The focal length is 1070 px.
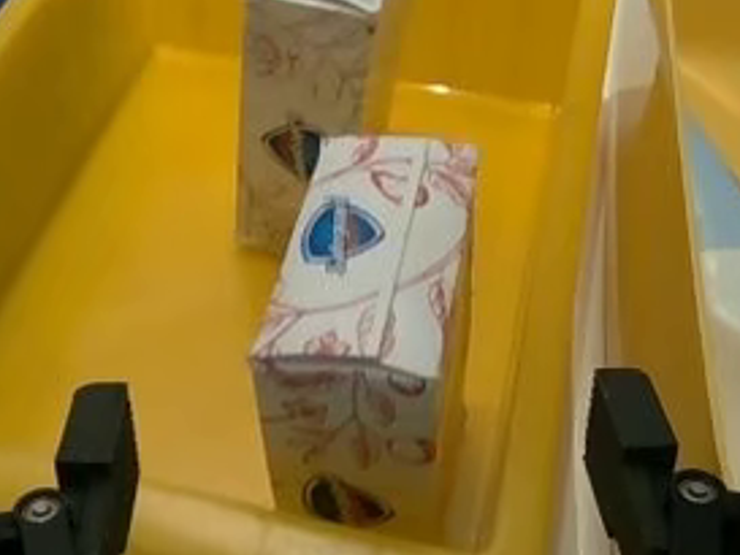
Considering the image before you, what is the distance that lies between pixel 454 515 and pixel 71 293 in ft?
0.467

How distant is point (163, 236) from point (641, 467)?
0.219m

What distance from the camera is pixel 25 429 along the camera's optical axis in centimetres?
30.1

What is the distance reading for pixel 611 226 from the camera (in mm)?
331

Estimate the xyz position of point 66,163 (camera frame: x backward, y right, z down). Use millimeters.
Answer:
(-359, -104, -39)

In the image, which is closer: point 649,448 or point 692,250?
point 649,448

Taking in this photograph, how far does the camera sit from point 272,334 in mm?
192

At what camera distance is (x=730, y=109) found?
1.326 ft

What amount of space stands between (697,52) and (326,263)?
0.857 feet

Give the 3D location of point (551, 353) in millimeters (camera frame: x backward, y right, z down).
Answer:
(-239, 40, 17)

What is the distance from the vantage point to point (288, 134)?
29.9 centimetres

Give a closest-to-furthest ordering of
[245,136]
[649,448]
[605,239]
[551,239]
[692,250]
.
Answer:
1. [649,448]
2. [692,250]
3. [551,239]
4. [245,136]
5. [605,239]

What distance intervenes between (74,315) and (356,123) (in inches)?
4.32

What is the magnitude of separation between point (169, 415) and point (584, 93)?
149 mm

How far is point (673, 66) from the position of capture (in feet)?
0.759

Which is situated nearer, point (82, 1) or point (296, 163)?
point (296, 163)

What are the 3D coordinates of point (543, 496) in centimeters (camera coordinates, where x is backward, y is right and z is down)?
(-21.3, 3.4, 4.4)

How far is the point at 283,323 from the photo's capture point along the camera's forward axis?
0.193 m

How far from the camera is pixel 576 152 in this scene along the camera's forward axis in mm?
285

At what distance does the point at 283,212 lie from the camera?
1.064ft

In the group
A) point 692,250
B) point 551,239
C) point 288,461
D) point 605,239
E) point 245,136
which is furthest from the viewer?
point 605,239

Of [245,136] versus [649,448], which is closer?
[649,448]

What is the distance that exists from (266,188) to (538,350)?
11.3 centimetres
